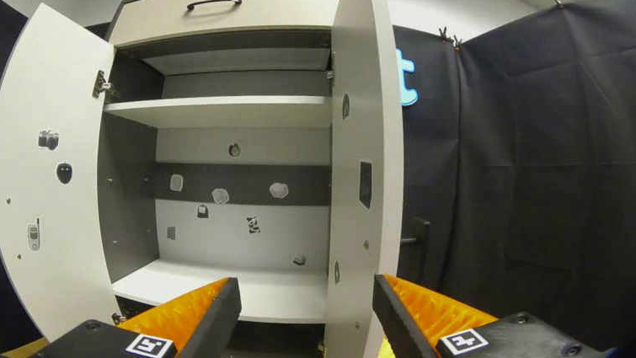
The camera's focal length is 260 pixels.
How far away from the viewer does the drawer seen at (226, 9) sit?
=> 0.33 m
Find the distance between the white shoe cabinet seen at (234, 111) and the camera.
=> 0.44 m
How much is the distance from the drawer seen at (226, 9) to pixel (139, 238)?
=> 0.61 m
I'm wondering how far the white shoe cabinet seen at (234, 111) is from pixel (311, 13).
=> 0.25 m
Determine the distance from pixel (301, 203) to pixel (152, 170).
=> 0.41 m
